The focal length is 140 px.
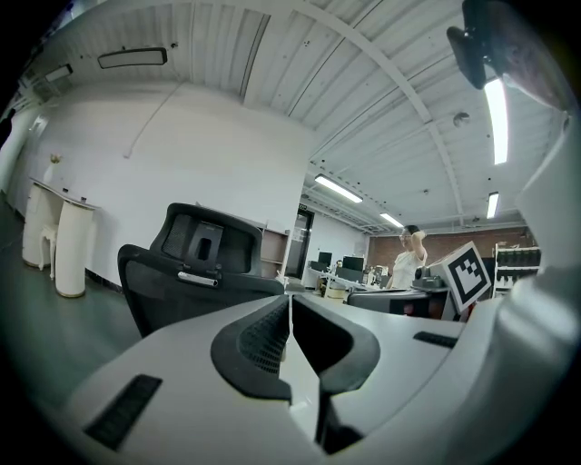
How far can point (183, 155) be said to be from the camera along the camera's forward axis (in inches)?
41.24

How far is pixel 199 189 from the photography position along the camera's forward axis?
1125 mm

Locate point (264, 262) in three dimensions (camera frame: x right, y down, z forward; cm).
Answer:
(-27.8, 32.8, 139.0)

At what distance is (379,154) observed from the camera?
192.8 cm

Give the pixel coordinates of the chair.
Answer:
(194, 263)

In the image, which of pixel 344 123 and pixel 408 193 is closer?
pixel 344 123

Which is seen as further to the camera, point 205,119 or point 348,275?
point 348,275

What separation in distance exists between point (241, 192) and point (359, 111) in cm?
178.2

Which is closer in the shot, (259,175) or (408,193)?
(259,175)

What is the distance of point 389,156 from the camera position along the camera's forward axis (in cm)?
188.2

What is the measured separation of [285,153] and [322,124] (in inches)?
31.02

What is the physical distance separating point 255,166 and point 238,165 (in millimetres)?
184

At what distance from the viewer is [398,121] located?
1231 mm

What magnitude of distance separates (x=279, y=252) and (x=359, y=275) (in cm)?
206.0

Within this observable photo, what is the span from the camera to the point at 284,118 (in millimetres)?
1565

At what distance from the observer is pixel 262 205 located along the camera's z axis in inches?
55.00

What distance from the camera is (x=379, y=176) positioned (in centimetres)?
246.3

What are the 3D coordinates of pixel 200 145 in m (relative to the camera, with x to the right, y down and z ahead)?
(-0.931, -0.867, 1.117)
